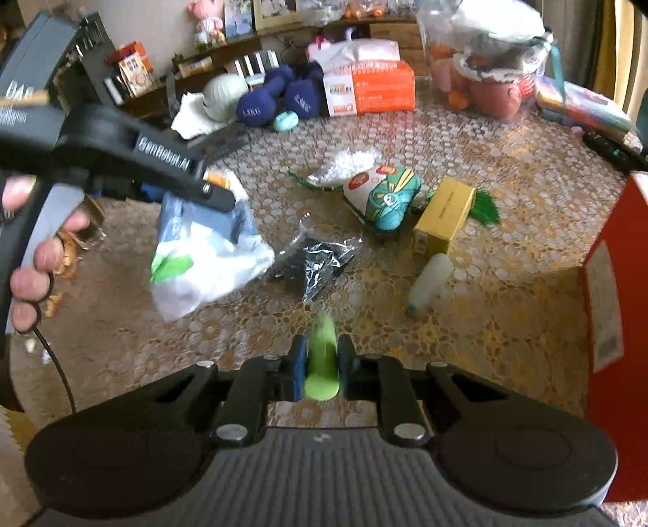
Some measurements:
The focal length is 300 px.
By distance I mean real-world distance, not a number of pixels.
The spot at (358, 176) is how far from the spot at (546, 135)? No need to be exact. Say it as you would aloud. thirty-three centimetres
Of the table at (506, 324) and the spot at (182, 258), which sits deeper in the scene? the table at (506, 324)
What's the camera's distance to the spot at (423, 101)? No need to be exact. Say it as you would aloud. forty-two centimetres
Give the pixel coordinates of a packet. (211, 260)
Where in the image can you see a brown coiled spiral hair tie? brown coiled spiral hair tie not found
